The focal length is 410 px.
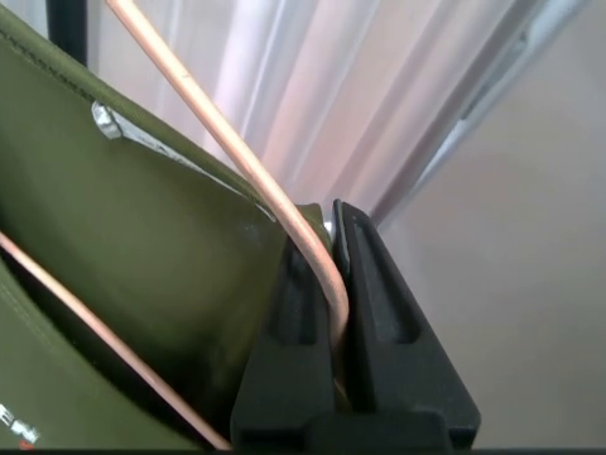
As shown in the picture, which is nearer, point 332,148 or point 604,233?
point 604,233

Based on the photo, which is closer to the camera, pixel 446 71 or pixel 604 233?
pixel 604 233

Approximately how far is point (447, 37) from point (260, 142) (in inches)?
21.70

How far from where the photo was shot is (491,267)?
1.007m

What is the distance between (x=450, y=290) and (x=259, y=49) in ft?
2.588

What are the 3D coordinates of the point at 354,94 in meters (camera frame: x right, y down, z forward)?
(0.138, -0.359, 1.098)

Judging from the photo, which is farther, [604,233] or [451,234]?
[451,234]

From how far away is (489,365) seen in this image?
1015 mm

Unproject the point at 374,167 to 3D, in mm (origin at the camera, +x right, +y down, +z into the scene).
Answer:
(227, -191, 1297)

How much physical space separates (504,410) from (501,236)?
417 mm

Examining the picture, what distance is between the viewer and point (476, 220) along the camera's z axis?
1050 mm

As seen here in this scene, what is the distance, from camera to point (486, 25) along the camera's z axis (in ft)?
3.086

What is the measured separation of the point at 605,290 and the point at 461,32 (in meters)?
0.658

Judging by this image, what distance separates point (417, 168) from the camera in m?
1.200

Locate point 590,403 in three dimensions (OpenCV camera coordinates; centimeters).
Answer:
(57.9, 35.5, 82.0)

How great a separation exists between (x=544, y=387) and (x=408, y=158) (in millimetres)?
678

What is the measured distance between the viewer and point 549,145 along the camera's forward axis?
0.892 metres

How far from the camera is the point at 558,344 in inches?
34.19

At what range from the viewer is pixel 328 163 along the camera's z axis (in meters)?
1.311

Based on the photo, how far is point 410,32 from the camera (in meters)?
0.980

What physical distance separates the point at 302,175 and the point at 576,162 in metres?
0.738
